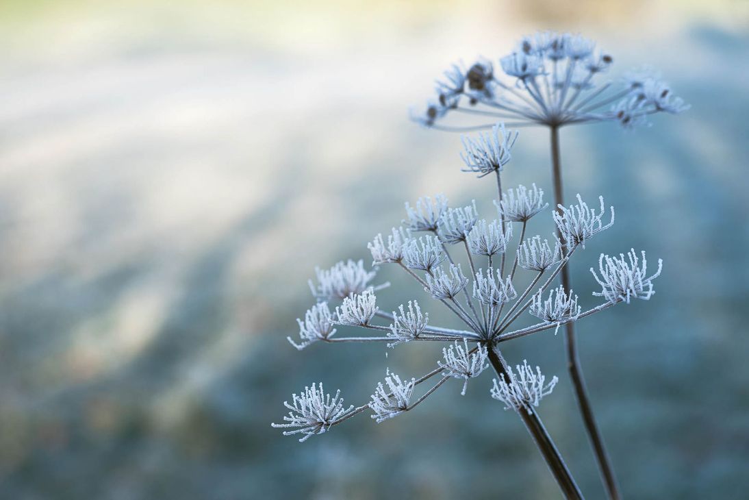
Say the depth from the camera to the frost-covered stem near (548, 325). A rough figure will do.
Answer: 26 centimeters
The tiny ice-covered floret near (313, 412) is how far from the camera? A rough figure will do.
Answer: 27 centimeters
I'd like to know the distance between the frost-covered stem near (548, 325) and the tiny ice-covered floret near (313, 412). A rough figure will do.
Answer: 6 centimeters
